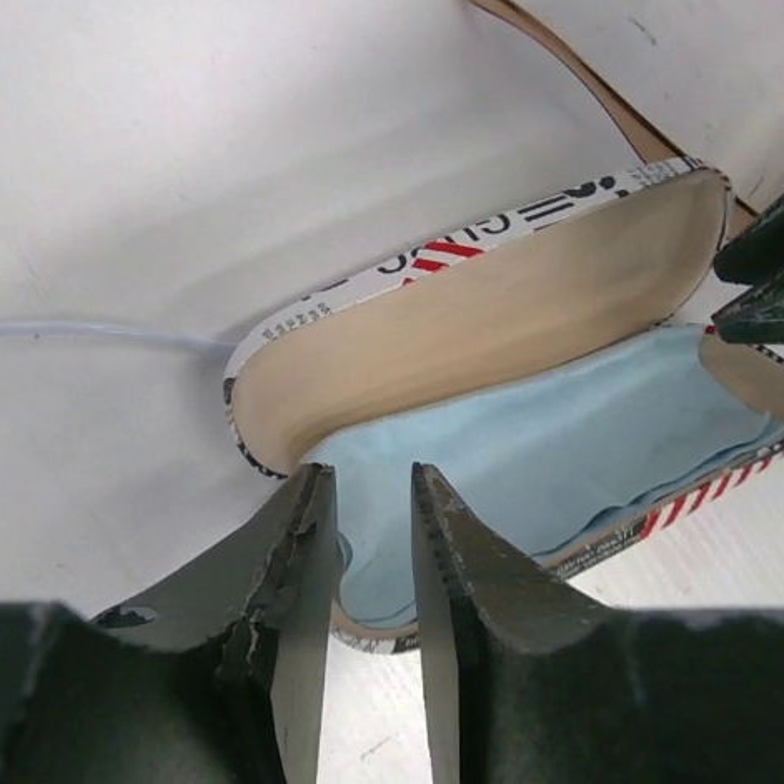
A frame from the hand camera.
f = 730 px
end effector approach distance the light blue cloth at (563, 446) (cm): 4.6
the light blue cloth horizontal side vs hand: right
